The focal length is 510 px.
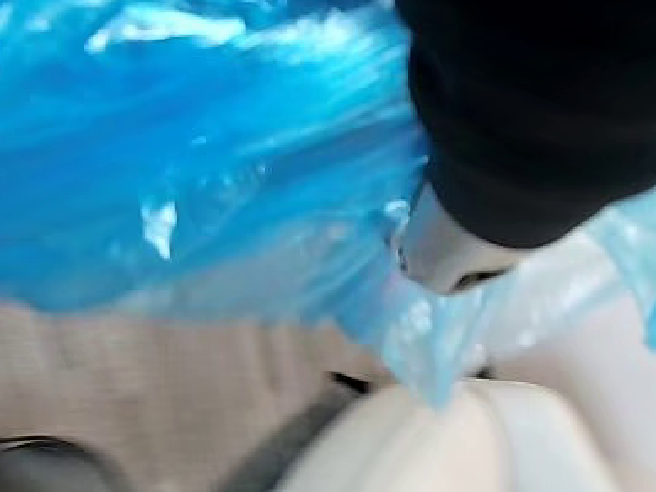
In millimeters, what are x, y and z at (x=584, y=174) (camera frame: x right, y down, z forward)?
(32, -9, 61)

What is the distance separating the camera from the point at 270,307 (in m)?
0.15

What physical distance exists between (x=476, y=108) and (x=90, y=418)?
786 mm

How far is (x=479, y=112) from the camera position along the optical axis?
60 millimetres

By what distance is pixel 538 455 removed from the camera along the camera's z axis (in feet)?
3.00

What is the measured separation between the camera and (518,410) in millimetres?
923

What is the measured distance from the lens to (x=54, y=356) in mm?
692

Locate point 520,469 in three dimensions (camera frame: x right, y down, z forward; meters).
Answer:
(0.353, 0.408, 0.929)

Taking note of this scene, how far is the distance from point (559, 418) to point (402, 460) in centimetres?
35.5

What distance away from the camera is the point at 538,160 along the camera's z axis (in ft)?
0.20

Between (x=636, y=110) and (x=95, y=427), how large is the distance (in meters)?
0.81

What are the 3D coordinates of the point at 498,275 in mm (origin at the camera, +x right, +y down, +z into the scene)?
(33, 6, 98)

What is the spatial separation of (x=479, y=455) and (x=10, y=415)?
0.71m

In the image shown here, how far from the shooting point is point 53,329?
2.266 ft

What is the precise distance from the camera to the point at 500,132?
6.1 cm

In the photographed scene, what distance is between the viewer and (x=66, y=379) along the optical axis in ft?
2.31
